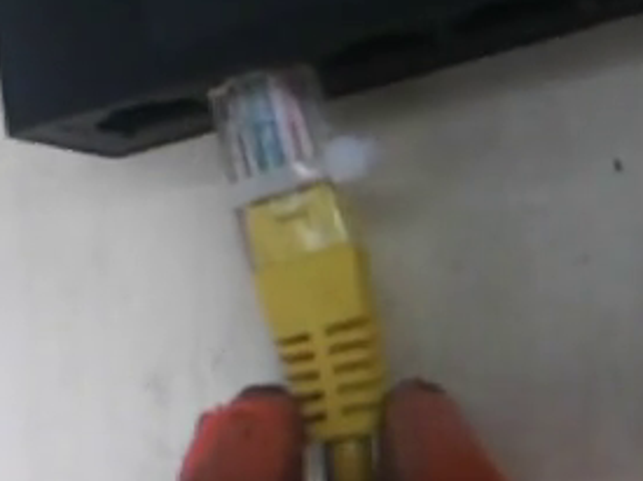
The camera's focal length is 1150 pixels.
> Say how far pixel (503, 10) is from pixel (97, 110). Measure in cm. Roughly is fine.
about 4 cm
> How far from the camera would you say pixel (503, 10) is in cm? Roughly is fine.
about 11 cm
> How far is pixel (520, 61) from me, looking through this camera in cm? Roughly is fine.
about 13 cm
> I want to know how far pixel (132, 71) is from the camera. Measure in cm. Roughly is fine.
about 11 cm
> Tell me the distance from the viewpoint to pixel (286, 64). Measure in cm. Roughly is fine.
about 11 cm
> Tell me the distance from the camera to pixel (538, 201). Measure in cm. Roughly is fine.
about 13 cm
